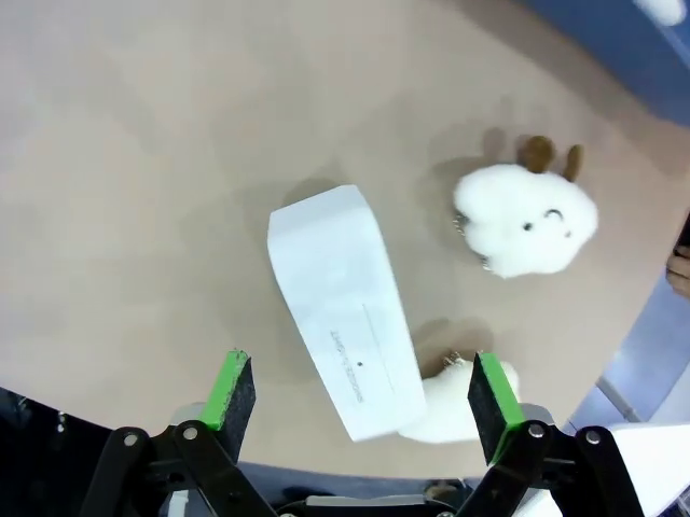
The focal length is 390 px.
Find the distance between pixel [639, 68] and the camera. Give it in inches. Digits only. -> 6.6
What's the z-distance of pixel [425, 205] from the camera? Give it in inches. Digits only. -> 9.1
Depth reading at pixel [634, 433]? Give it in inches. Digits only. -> 18.2
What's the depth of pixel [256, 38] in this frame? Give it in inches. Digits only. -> 7.0
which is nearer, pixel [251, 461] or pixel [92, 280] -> pixel [92, 280]
